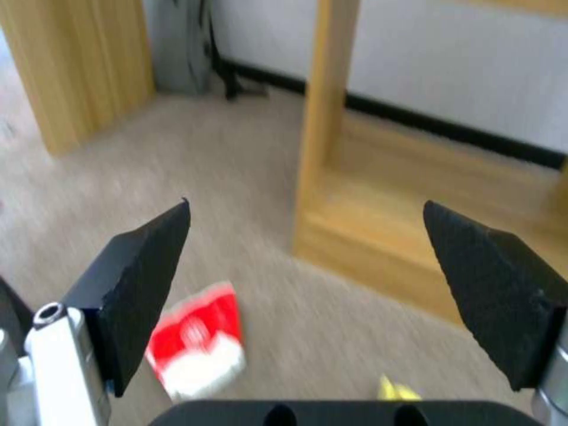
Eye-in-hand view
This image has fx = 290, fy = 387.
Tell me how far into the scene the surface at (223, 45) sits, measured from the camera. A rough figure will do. approx. 116 centimetres
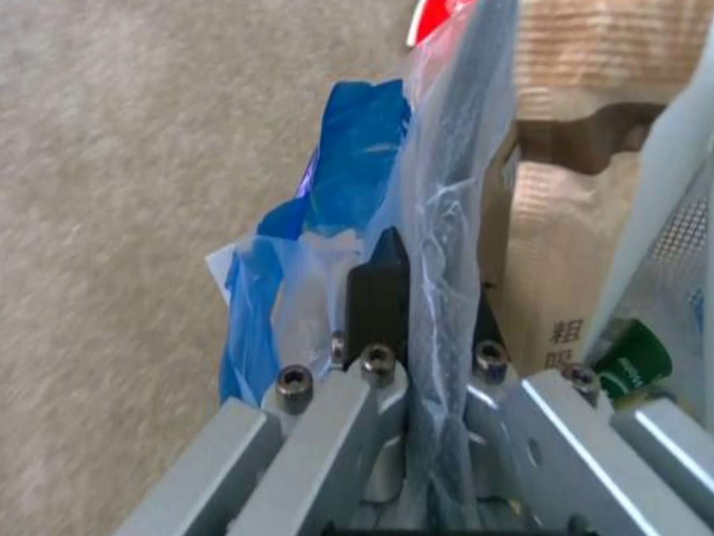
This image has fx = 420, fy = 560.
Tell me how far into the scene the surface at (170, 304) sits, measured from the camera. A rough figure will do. approx. 36 centimetres
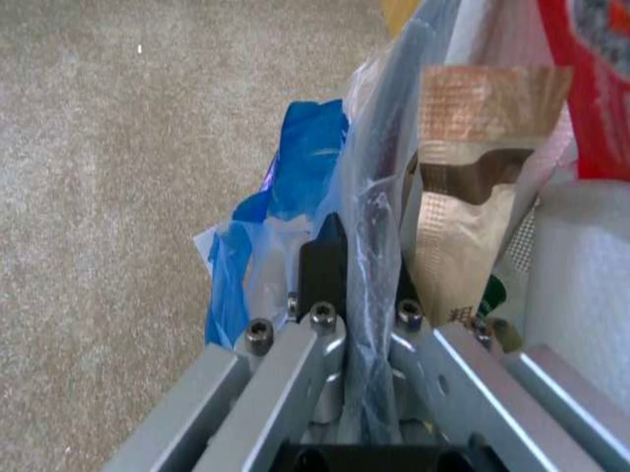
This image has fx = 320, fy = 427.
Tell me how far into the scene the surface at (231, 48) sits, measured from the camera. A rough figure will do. approx. 50 centimetres
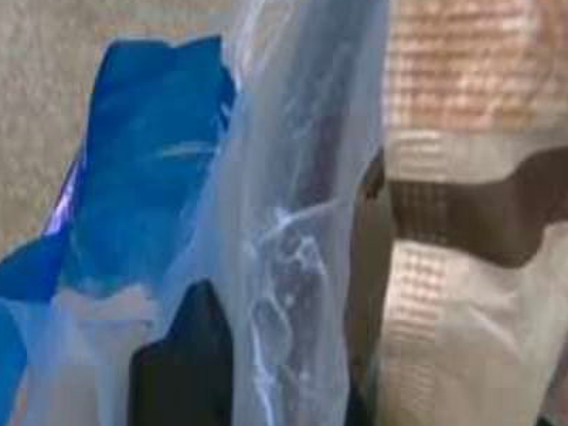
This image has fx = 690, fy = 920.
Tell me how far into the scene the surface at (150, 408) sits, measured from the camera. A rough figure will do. approx. 11 centimetres
